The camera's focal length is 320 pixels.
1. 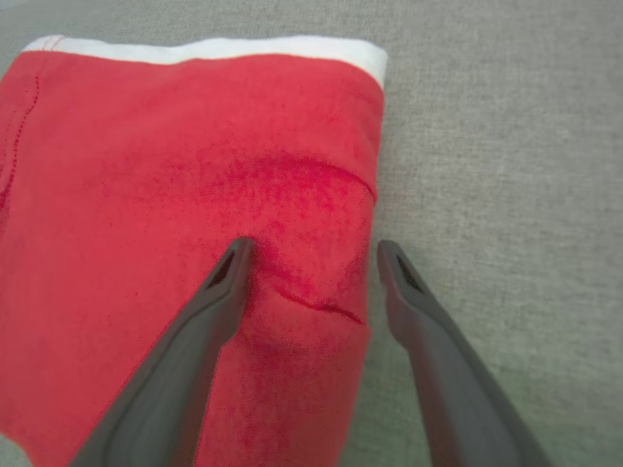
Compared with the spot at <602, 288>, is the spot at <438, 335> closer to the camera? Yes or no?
yes
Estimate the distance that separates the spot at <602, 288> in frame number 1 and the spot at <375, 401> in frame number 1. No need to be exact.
8 cm
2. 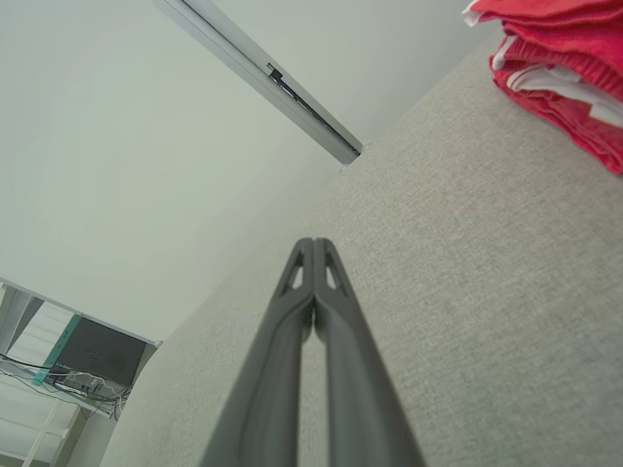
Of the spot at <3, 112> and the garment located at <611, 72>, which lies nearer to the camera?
the garment located at <611, 72>
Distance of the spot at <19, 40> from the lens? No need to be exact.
58 cm
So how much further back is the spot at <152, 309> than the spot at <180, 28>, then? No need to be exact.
53 cm
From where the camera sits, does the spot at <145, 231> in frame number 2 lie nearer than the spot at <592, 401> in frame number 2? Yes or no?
no
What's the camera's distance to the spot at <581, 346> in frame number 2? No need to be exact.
13 cm
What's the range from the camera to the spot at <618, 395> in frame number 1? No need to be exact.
9 cm
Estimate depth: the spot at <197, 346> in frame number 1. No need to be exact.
7 cm
